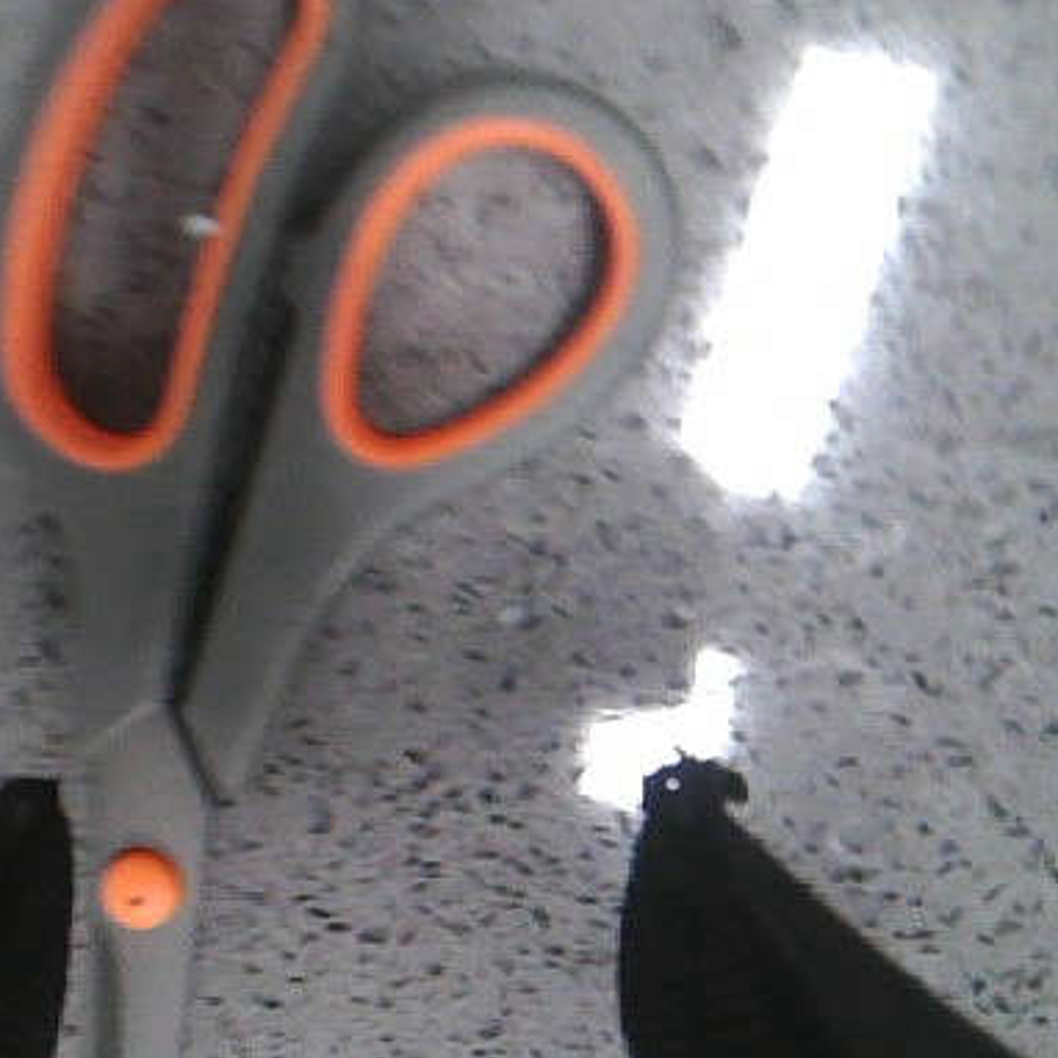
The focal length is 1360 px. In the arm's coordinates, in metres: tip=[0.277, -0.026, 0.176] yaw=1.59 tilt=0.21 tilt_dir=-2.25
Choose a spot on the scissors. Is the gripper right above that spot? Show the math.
Scissors: pixel (195, 607)
Spot straight below the gripper: (416, 652)
Offset right in the picture ≈ -0.027 m
Offset up in the picture ≈ 0.007 m
Picture right, in the arm's axes = (cos(yaw), sin(yaw)) = (cos(1.59), sin(1.59)) = (-0.019, 1.000)
Picture up, in the arm's axes = (-sin(yaw), cos(yaw)) = (-1.000, -0.019)
Move = offset right × picture right + offset up × picture up = -0.027 × (-0.019, 1.000) + 0.007 × (-1.000, -0.019) = (-0.006, -0.027) m
Target = tip + move = (0.277, -0.026) + (-0.006, -0.027) = (0.271, -0.053) m
Distance to move = √((-0.006)² + (-0.027)²) = 0.028 m
Lined up (within 0.02 m)? 0.028 ≥ 0.02, so no
